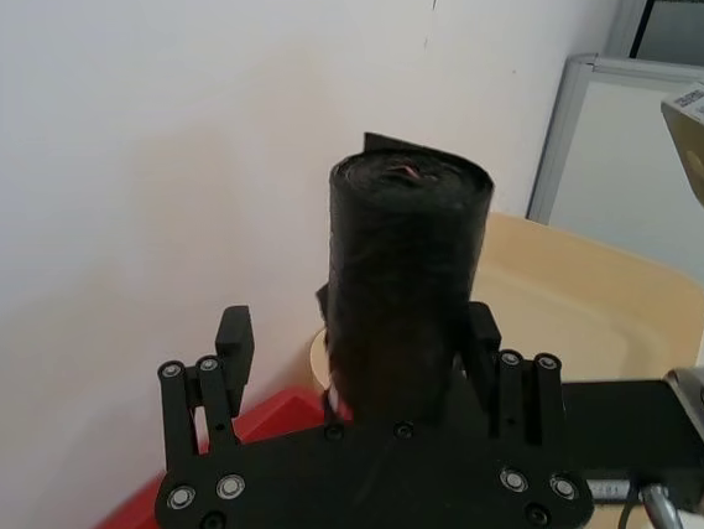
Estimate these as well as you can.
Q: What is the depth value of point x=76, y=445?
A: The camera is 22.7 cm from point x=76, y=445.
Q: How much extra distance from the camera does point x=504, y=40 have compared with point x=349, y=485?
A: That's about 40.2 cm.
Q: please estimate depth for point x=497, y=471
A: Depth: 10.6 cm.
Q: I want the one farther from the camera, point x=218, y=159 or point x=52, y=102.
A: Point x=218, y=159 is farther.
